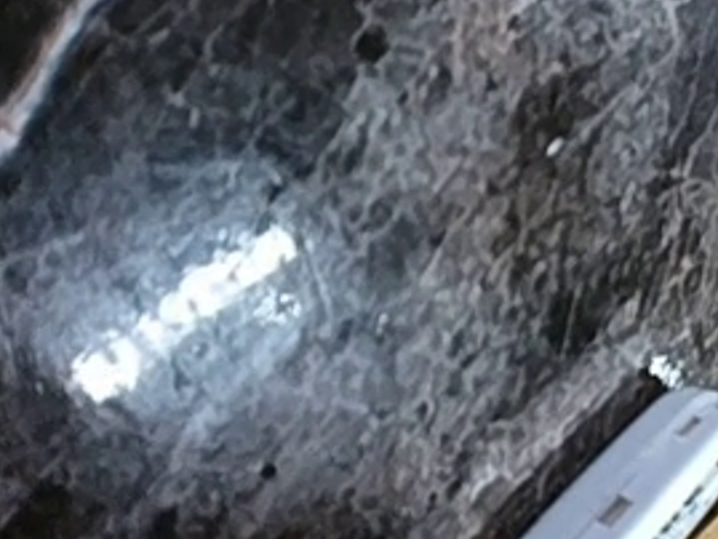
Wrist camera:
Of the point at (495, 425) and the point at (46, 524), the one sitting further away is the point at (495, 425).
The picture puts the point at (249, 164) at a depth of 0.078 metres.
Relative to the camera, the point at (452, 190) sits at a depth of 0.092 metres.
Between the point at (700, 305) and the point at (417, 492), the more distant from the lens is the point at (700, 305).
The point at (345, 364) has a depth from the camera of 0.089 metres.
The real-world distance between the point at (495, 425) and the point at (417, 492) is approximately 0.012 metres.
